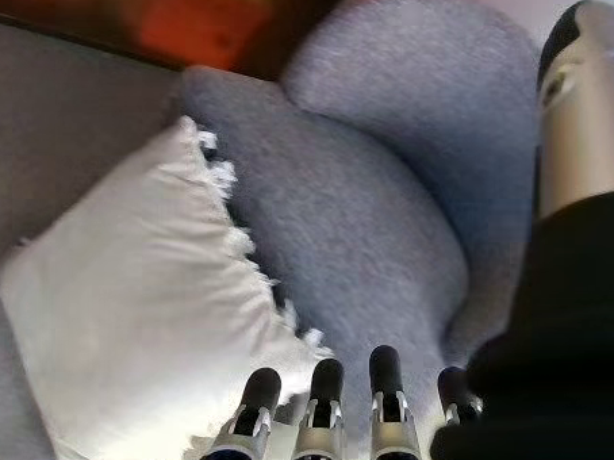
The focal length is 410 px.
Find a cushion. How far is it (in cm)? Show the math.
Location: (142, 319)
Opposite edges: (30, 386), (249, 256)
Size in the image = √((249 - 30)² + (386 - 256)²) = 255 px
Physical size ≈ 32.2 cm
Distance from the camera = focal length × physical size / size in the image = 410 × 32.2 / 255 = 51.8 cm
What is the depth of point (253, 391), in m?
0.128
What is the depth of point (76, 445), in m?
0.521
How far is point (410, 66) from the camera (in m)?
0.802
